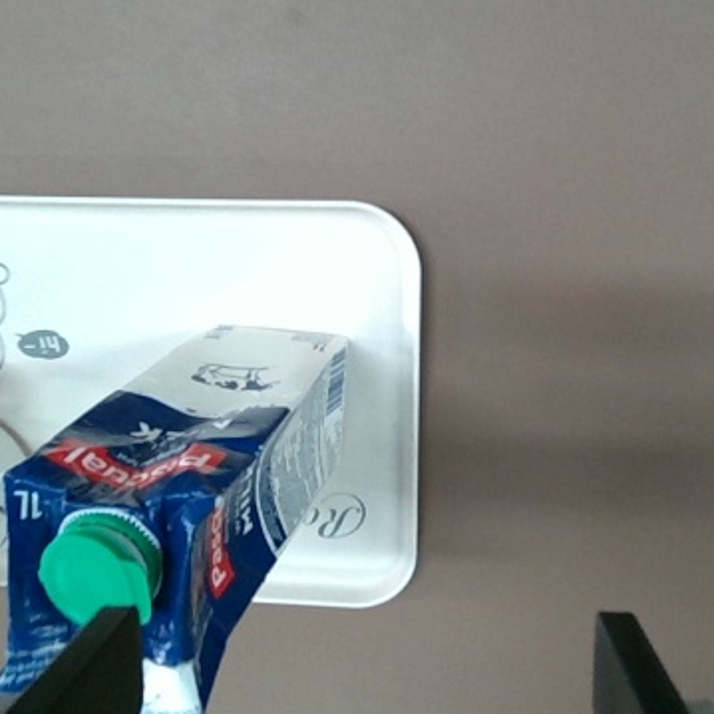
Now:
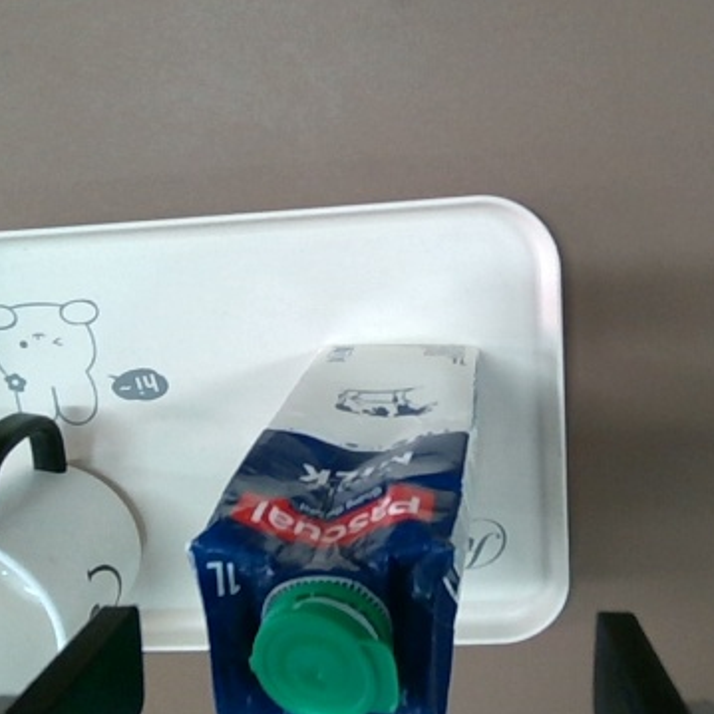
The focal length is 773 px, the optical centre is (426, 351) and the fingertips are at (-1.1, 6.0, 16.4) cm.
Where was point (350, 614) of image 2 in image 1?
[121, 540]
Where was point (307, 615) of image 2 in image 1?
[85, 538]
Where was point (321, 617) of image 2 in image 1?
[96, 541]
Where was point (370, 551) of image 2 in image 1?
[151, 493]
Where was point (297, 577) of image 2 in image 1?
[85, 508]
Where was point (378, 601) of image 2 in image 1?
[150, 534]
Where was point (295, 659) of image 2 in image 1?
[73, 573]
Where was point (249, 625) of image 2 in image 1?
[44, 544]
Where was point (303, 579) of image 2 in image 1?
[89, 510]
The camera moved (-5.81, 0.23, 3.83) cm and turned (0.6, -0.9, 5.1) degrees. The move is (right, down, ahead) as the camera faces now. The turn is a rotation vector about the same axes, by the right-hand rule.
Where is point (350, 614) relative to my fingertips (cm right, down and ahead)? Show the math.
Match in image 1: (121, 540)
Lens distortion: small
Without the rotation = (121, 540) rotated by (-0.6, 0.9, -5.1) degrees = (152, 573)
Disparity in x = 152 - 350 = -198 px
Pixels from centre = 152 - 426 = -274 px
Depth = (focal length * move right - pixels from centre * move ahead) / disparity = (773 * (-5.81) - (-274) * 3.83) / (-198) = (-4491.13 - (-1049.42)) / (-198) = -3441.71 / (-198) = 17.4 cm
Right of the camera = (x - centre x) * depth / focal length = (350 - 426) * 17.4 / 773 = -1.7 cm
Down from the camera = (y - centre y) * depth / focal length = (614 - 351) * 17.4 / 773 = 5.9 cm
From the fingertips = (right, down, depth) - fingertips = (-1.7, 5.9, 17.4) - (-1.1, 6.0, 16.4) = (-0.6, -0.1, 1.0) cm
Is that point where the fingertips would close? maybe
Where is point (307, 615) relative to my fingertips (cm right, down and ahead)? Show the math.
Match in image 1: (85, 538)
Lens distortion: small
Without the rotation = (85, 538) rotated by (-0.6, 0.9, -5.1) degrees = (117, 574)
Disparity in x = 117 - 307 = -190 px
Pixels from centre = 117 - 426 = -309 px
Depth = (focal length * move right - pixels from centre * move ahead) / disparity = (773 * (-5.81) - (-309) * 3.83) / (-190) = (-4491.13 - (-1183.47)) / (-190) = -3307.66 / (-190) = 17.4 cm
Right of the camera = (x - centre x) * depth / focal length = (307 - 426) * 17.4 / 773 = -2.7 cm
Down from the camera = (y - centre y) * depth / focal length = (615 - 351) * 17.4 / 773 = 5.9 cm
From the fingertips = (right, down, depth) - fingertips = (-2.7, 5.9, 17.4) - (-1.1, 6.0, 16.4) = (-1.6, -0.1, 1.0) cm
Is that point where the fingertips would close? maybe
